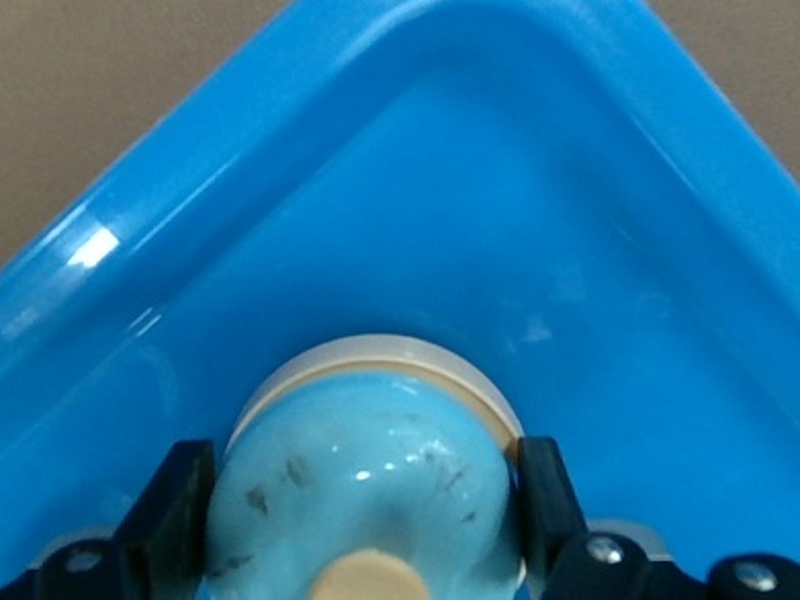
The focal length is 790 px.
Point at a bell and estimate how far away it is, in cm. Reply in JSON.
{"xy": [354, 515], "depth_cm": 12.3}
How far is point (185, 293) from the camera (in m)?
0.162
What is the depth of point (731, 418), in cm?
16.9
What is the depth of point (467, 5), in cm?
13.1
